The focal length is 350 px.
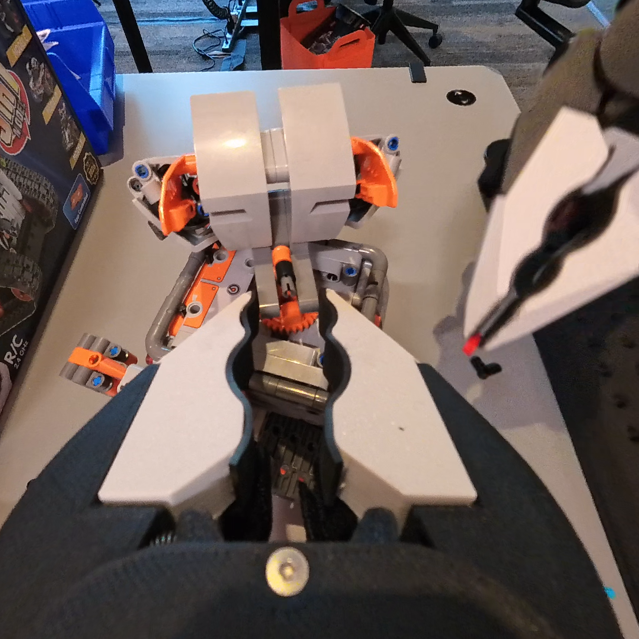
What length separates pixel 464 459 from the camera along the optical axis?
0.232 ft

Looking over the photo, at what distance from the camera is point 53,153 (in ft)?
0.940

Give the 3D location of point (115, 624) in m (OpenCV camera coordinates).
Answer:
(-0.026, 0.039, 0.041)

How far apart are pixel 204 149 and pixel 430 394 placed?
0.351 feet

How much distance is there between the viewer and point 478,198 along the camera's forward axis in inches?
14.54

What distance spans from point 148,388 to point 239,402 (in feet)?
0.078

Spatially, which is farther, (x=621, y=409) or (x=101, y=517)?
(x=621, y=409)

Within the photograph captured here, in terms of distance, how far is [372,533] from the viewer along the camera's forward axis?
5.7cm

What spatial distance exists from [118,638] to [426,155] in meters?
0.446

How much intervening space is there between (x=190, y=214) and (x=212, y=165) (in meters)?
0.031

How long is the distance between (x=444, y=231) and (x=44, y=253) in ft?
1.167

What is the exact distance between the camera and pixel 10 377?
9.53 inches

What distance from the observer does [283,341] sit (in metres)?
0.150

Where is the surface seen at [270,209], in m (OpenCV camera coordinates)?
(-0.020, -0.043, 0.137)

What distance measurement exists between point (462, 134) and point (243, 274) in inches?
14.82

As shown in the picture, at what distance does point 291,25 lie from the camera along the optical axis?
1637mm

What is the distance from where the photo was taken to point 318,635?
42 mm

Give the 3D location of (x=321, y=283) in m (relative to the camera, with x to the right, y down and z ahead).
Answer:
(0.000, -0.017, 0.171)

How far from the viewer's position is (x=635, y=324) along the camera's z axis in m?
0.277

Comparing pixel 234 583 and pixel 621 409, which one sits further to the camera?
pixel 621 409
